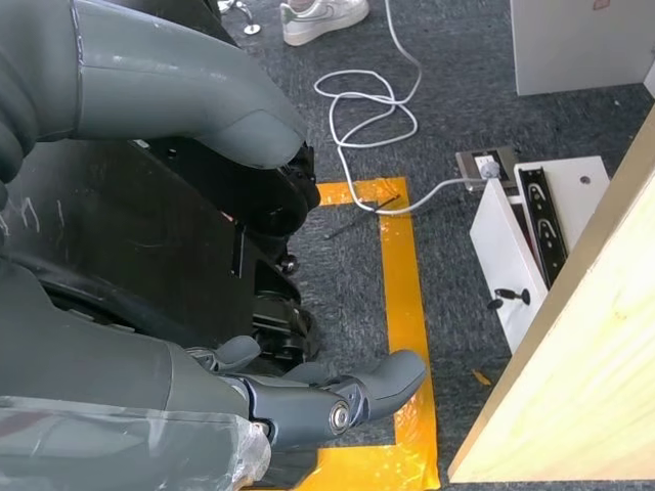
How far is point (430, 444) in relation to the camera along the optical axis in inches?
24.94

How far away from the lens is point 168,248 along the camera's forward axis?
22.1 cm

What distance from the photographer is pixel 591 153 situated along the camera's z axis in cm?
92.3

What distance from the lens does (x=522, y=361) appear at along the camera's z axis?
0.903ft

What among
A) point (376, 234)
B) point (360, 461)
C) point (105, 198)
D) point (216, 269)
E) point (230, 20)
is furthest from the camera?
point (230, 20)

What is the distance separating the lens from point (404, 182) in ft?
3.07

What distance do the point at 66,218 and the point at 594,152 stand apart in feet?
3.31

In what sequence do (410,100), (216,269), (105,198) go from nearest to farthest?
(105,198), (216,269), (410,100)

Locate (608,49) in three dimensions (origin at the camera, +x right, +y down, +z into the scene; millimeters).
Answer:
(585, -409, 948)

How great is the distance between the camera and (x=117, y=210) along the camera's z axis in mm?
198

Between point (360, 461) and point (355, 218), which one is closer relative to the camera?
point (360, 461)

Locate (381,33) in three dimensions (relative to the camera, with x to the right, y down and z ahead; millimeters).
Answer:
(152, -608, 1274)

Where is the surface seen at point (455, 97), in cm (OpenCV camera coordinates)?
(30.6, -35.4, 107.3)

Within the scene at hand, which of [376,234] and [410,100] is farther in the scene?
[410,100]

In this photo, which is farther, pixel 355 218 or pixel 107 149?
pixel 355 218

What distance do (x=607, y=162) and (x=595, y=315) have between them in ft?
2.74

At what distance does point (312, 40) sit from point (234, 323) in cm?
122.4

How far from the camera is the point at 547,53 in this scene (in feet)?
3.13

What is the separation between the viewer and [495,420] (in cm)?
36.2

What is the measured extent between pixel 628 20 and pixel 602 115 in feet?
0.60

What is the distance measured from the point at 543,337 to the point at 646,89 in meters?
1.05

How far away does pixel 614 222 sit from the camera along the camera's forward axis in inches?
6.52

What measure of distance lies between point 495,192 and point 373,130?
1.341 ft
